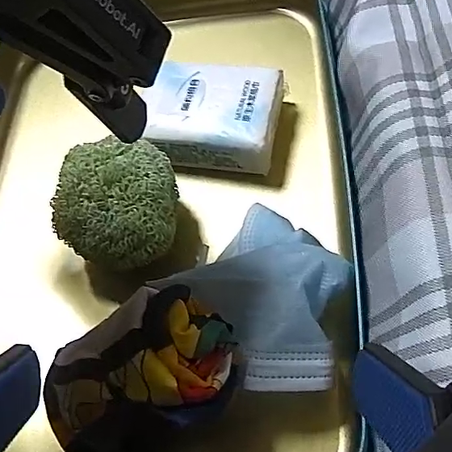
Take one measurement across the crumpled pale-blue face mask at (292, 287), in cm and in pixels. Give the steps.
Real size: about 5.0 cm
Edge pixels: (235, 340), (333, 251)
Size in the image = sqrt((333 - 235)^2 + (340 - 251)^2) = 132 px
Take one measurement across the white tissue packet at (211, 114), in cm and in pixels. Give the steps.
Real size: about 5.6 cm
Edge pixels: (207, 170), (216, 64)
Size in the image = sqrt((216 - 207)^2 + (170 - 64)^2) = 106 px
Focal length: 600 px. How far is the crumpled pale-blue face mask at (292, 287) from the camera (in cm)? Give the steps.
Depth = focal length * real size / size in the image = 600 * 5.0 / 132 = 22.7 cm
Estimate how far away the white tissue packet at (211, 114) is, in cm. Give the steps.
Depth = focal length * real size / size in the image = 600 * 5.6 / 106 = 31.7 cm
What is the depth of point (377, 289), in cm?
22.7
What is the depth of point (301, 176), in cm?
29.8
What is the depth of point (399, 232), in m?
0.22
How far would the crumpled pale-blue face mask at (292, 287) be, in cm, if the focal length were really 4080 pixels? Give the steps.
Depth = focal length * real size / size in the image = 4080 * 5.0 / 132 = 154.5 cm
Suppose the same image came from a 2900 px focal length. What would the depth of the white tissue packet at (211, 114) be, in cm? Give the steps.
Depth = focal length * real size / size in the image = 2900 * 5.6 / 106 = 153.2 cm
